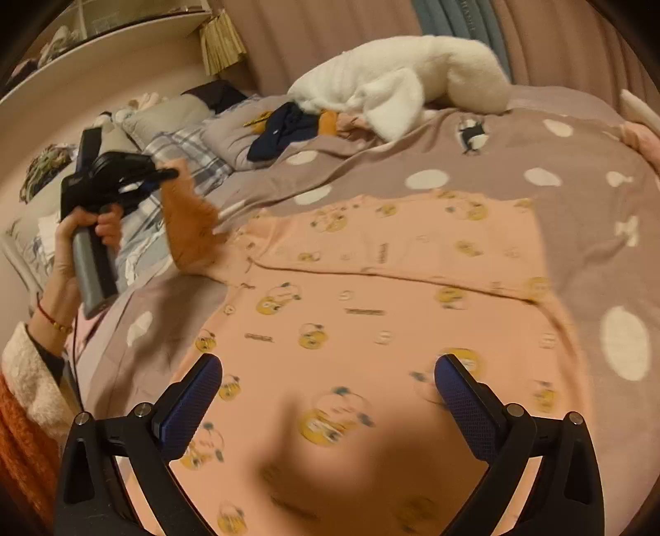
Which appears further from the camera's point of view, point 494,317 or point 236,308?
point 236,308

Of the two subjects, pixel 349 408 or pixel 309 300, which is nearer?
pixel 349 408

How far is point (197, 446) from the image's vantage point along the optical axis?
0.15 metres

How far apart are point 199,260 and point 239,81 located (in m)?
1.42

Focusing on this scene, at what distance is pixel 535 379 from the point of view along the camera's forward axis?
0.11 m

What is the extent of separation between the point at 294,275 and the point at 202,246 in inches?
6.45

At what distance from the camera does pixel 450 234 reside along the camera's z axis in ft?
0.77

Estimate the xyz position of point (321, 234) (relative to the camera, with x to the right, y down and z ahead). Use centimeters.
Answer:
(-1.0, -6.0, 30.7)

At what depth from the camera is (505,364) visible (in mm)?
129

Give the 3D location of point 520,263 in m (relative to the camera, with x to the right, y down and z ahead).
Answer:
(0.167, -0.018, 0.177)

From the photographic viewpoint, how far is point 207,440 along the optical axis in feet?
0.49

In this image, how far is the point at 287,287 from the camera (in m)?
0.25

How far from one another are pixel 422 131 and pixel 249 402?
19.03 inches

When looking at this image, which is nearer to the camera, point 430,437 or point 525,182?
point 430,437

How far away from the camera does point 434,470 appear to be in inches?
4.02

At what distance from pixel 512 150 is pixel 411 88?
21.4cm

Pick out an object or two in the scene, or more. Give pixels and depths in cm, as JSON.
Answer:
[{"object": "mauve dotted bedspread", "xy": [516, 157], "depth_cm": 29.8}, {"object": "peach shirt", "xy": [371, 322], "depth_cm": 19.1}]

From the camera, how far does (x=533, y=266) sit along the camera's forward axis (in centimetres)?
16.8
